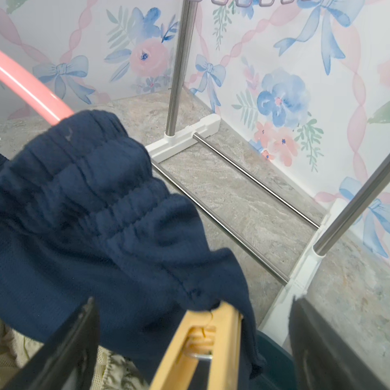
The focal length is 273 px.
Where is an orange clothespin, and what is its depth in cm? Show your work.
Location: (203, 349)
Opposite edges: (167, 350), (239, 355)
Apparent span = √((239 − 167)² + (355 − 350)²) = 72 px
Real span ≈ 2.6 cm
Distance from the camera = focal length × real span ÷ apparent span = 273 × 2.6 ÷ 72 = 9.9 cm
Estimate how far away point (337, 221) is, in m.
0.449
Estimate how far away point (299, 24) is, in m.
0.623
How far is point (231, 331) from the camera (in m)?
0.102
